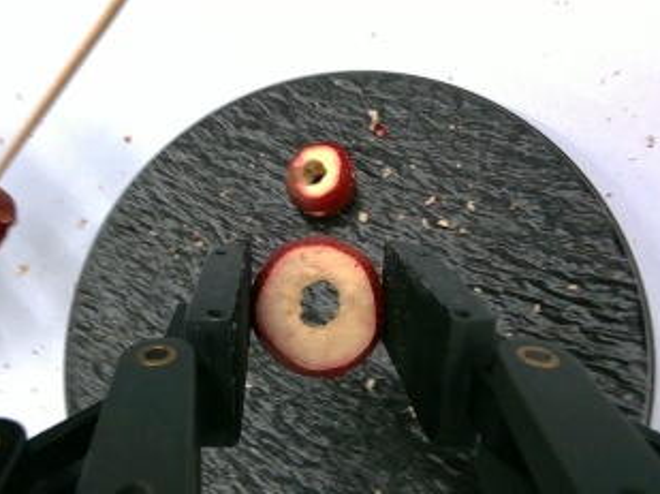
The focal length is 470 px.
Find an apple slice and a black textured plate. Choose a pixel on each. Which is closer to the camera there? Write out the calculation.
Apple slice: pixel (319, 349), depth ≈ 9.8 cm
Black textured plate: pixel (530, 242), depth ≈ 15.9 cm
Comparison: 9.8 < 15.9
Answer: apple slice
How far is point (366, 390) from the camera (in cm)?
16.5
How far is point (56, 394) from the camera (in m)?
0.215
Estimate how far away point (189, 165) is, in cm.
21.7
